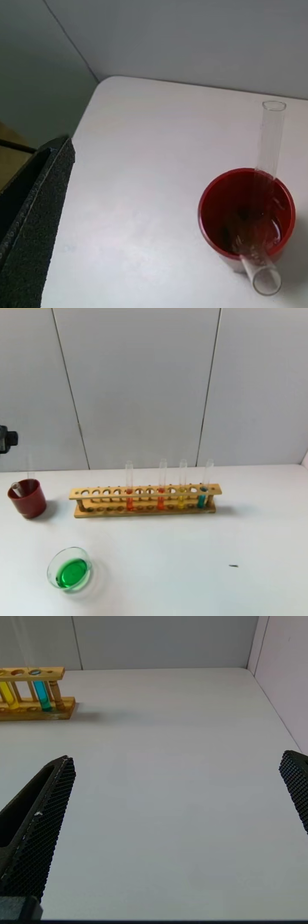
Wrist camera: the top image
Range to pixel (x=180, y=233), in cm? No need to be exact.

Somewhere near 41 cm.

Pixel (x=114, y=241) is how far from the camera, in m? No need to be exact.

Around 0.43 m.

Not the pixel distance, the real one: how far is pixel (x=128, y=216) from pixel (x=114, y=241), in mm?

About 33 mm, straight-line.

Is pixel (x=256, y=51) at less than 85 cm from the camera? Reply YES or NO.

YES

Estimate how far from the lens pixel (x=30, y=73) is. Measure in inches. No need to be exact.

The depth is 25 in.

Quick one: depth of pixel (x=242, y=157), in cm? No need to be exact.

It's roughly 43 cm from the lens.

